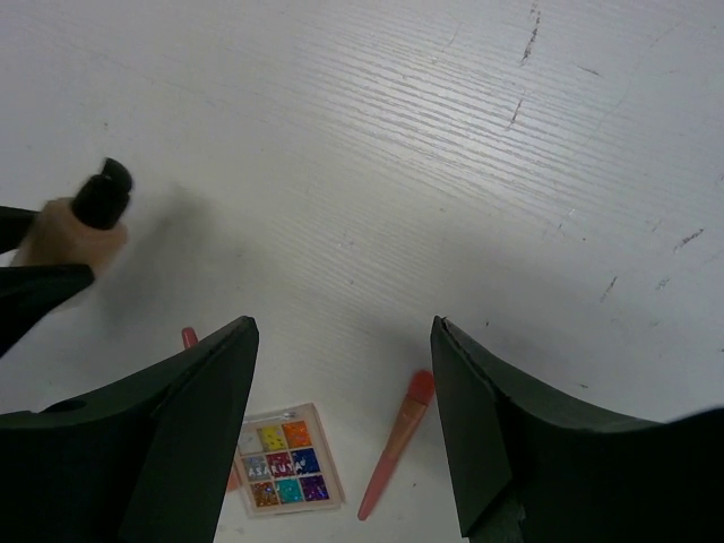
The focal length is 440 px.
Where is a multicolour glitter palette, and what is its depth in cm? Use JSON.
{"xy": [285, 466], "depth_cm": 29.2}
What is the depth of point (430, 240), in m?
0.251
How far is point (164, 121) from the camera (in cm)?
28.3
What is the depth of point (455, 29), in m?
0.230
